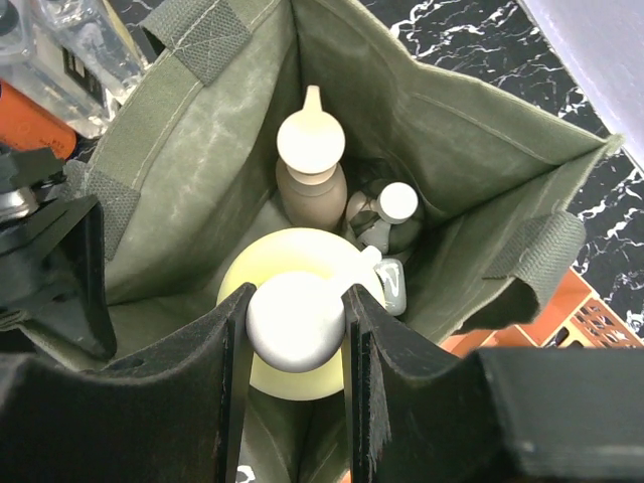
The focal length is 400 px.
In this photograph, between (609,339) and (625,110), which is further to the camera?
(625,110)

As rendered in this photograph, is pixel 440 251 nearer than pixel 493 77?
Yes

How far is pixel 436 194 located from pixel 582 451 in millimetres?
313

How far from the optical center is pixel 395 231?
0.358m

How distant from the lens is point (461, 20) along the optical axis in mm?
523

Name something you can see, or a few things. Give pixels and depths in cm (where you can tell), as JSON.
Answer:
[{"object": "bag", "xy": [201, 171], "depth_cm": 25.1}, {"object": "beige cap", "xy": [311, 139], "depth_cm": 28.0}, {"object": "white cap", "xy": [390, 216], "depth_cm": 31.6}, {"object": "pale yellow bottle", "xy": [264, 284]}]

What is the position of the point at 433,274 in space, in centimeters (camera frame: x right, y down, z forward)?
(9.4, 2.5, 33.9)

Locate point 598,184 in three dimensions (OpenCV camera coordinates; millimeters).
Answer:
(350, -77, 498)

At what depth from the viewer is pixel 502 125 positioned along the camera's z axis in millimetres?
209

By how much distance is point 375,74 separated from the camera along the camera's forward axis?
0.249 metres

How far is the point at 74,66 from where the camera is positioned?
0.392 metres

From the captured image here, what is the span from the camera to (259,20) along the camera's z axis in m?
0.221

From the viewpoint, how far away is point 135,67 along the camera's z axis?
41.9cm

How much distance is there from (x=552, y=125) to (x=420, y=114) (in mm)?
74

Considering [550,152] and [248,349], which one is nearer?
[248,349]

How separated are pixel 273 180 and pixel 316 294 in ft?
1.078

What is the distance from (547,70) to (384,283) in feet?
1.357

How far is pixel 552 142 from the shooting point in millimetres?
202
